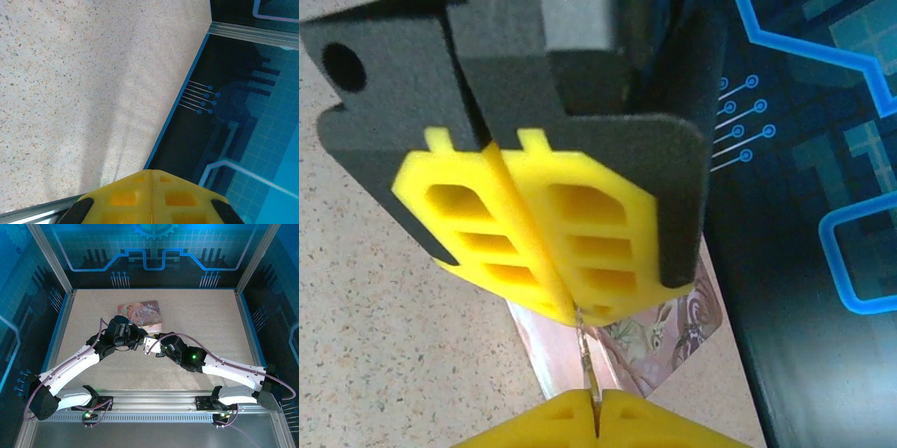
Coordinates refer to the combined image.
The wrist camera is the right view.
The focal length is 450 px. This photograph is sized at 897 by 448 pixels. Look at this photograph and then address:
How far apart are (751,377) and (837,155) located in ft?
1.06

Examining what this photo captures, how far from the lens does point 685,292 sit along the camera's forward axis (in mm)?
78

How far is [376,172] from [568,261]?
0.03m

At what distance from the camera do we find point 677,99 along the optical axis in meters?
0.05

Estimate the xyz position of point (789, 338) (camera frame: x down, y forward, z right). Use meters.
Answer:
(0.156, 0.599, 0.260)

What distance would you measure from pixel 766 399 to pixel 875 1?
520 millimetres

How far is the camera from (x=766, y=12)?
61.0cm

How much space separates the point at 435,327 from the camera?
0.31 metres

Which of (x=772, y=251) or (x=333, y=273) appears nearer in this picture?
(x=333, y=273)

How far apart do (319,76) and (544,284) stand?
30.9 centimetres

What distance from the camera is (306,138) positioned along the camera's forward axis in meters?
0.29

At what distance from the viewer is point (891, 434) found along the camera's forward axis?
0.53 m

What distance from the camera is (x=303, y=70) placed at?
30.2 centimetres

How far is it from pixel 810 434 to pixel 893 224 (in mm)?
295

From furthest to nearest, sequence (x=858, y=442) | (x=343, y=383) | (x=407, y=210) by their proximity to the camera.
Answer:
(x=858, y=442) > (x=343, y=383) > (x=407, y=210)

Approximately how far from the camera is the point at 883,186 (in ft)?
1.74

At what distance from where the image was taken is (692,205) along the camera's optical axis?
0.06 metres

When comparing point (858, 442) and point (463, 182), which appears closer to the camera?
point (463, 182)

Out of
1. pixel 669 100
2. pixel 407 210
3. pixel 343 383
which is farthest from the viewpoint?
pixel 343 383

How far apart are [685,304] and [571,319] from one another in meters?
0.31

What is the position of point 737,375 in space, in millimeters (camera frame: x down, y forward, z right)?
(205, 591, 187)

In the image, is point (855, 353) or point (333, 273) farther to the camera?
point (855, 353)

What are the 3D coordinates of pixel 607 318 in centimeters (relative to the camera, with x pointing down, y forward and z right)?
(2.0, 9.5, 0.2)
